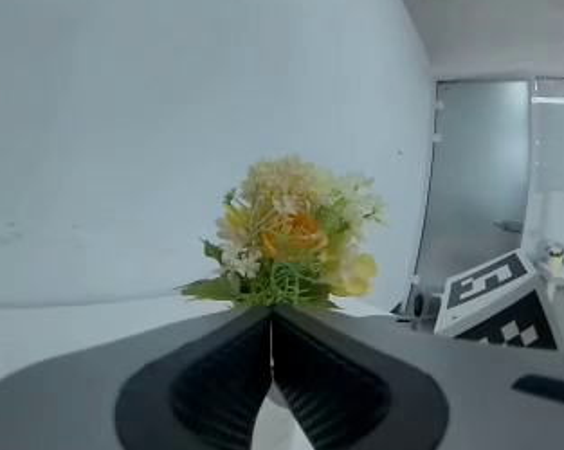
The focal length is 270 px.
the spot at pixel (x=501, y=175)/the spot at pixel (x=150, y=53) farther from lens ... The spot at pixel (x=501, y=175).
depth order the spot at pixel (x=247, y=11) vs the spot at pixel (x=110, y=143) - farther ... The spot at pixel (x=247, y=11).
depth order the spot at pixel (x=444, y=189) vs the spot at pixel (x=157, y=305) - farther ... The spot at pixel (x=444, y=189).
distance from the spot at pixel (x=157, y=305) to the spot at pixel (x=150, y=53) ... 516 mm.
measured depth of the spot at pixel (x=49, y=233) ... 386 mm.
measured distance the spot at pixel (x=501, y=175) to the spot at pixel (x=49, y=233) ... 2780 mm.
